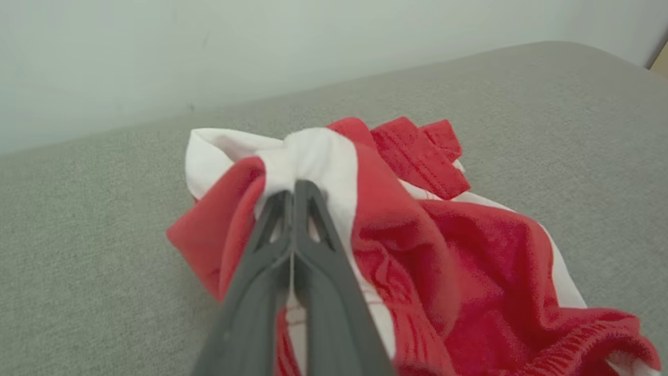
Report the point-to-point distance between point x=499, y=344 and point x=257, y=254.
A. 3.3 cm
B. 9.7 cm
C. 5.7 cm
D. 16.7 cm
Answer: D.
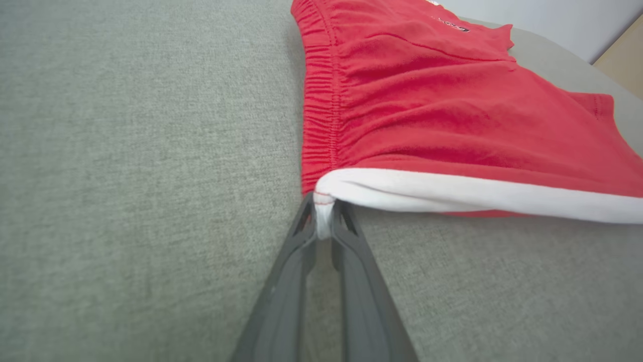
Report the point-to-point distance between point x=123, y=140 and point x=331, y=108.
A. 23.5 cm
B. 9.3 cm
C. 14.7 cm
Answer: B.
